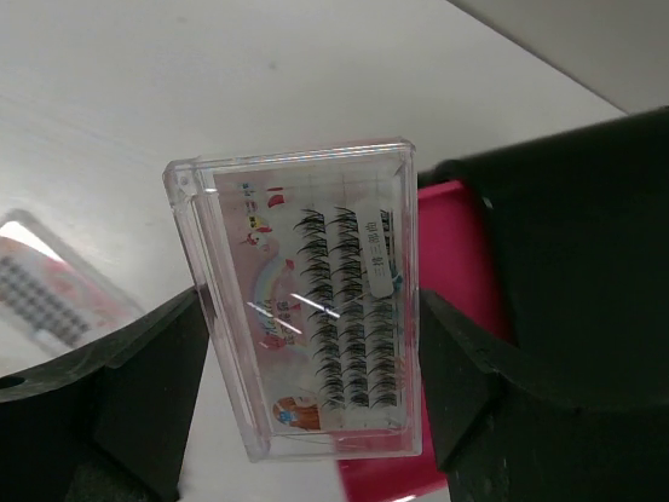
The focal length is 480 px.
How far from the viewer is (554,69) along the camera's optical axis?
50.3 centimetres

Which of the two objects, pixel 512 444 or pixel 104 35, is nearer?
pixel 512 444

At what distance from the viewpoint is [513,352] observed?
0.304 ft

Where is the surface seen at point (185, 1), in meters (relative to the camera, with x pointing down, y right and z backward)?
(-0.206, -0.123, -0.383)

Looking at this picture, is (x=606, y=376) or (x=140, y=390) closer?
(x=140, y=390)

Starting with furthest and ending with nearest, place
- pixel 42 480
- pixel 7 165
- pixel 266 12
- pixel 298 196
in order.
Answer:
pixel 266 12 → pixel 7 165 → pixel 298 196 → pixel 42 480

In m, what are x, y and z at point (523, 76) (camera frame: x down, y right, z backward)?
(-0.183, 0.197, -0.491)

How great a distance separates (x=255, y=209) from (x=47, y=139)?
1.006 feet

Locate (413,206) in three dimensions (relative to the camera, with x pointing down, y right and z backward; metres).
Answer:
(-0.012, 0.021, -0.125)

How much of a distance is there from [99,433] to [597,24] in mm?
512

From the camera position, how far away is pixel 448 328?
108 mm

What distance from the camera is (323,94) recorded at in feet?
1.379

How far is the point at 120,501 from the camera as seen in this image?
86 millimetres

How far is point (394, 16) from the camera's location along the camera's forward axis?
17.52 inches

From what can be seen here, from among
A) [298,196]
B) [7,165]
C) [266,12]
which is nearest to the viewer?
[298,196]

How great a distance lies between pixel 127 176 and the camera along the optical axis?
1.204 feet

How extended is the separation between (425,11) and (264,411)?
427 millimetres

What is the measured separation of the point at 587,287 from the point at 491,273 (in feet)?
0.190

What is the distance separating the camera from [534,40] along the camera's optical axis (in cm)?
47.9

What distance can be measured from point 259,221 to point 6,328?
31.2 centimetres

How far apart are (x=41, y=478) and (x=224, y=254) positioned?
0.244ft

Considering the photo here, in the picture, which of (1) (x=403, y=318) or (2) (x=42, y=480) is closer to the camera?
(2) (x=42, y=480)

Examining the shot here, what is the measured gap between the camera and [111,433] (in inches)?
3.22
